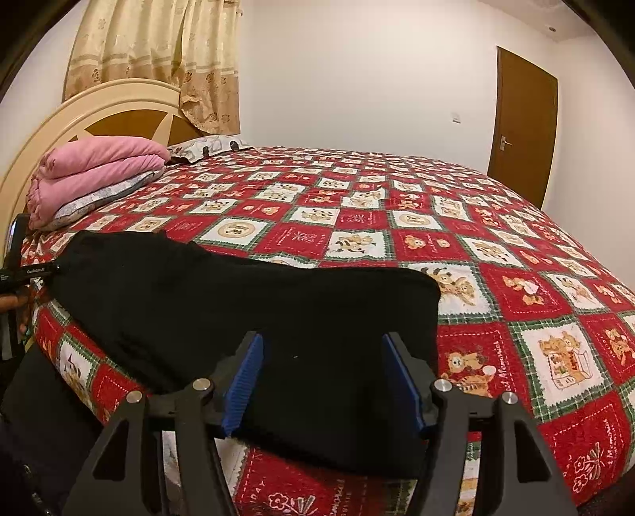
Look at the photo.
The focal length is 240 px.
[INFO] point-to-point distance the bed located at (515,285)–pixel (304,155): 1078 mm
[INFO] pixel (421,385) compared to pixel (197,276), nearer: Pixel (421,385)
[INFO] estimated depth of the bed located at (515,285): 197 mm
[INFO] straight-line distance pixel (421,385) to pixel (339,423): 67 mm
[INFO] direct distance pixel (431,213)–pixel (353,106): 2093 mm
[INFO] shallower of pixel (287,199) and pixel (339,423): Pixel (339,423)
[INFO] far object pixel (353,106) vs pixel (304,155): Pixel (353,106)
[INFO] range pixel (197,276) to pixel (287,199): 297 mm
